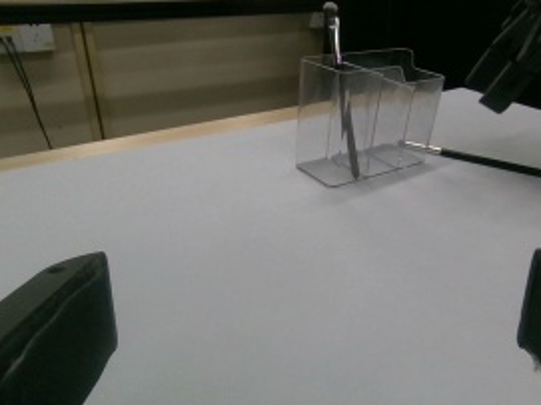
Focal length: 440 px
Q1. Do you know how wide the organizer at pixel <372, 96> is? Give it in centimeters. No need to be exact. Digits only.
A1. 13

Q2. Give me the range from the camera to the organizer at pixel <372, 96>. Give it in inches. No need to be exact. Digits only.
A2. 14

